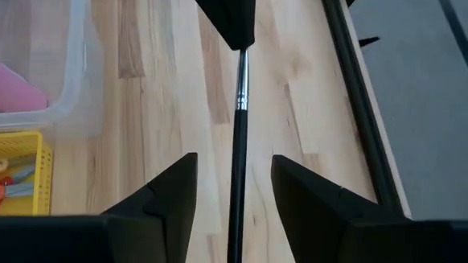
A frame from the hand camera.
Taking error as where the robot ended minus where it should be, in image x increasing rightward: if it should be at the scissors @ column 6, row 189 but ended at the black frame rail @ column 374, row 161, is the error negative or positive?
positive

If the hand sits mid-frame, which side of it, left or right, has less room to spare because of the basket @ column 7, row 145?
left

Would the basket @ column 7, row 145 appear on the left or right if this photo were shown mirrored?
right

